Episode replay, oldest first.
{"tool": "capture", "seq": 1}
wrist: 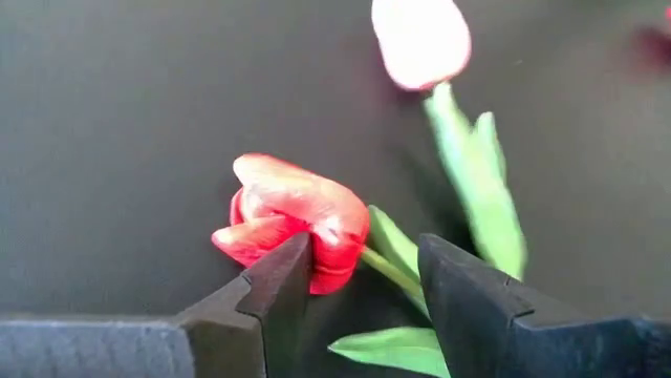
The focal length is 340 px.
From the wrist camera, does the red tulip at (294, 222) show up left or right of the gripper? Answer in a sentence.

Compared with the jaws, the red tulip at (294, 222) is off to the left.

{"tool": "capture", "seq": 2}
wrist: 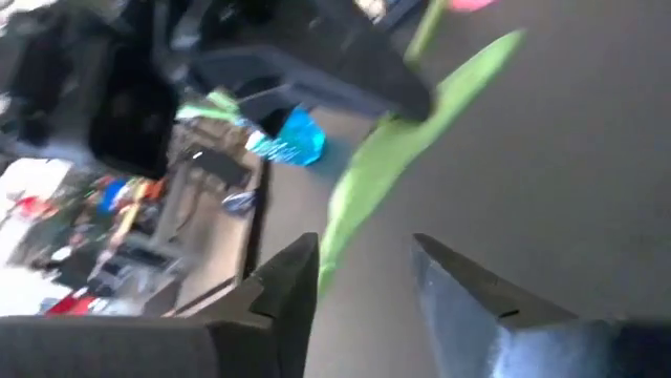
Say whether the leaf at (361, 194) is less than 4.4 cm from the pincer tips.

yep

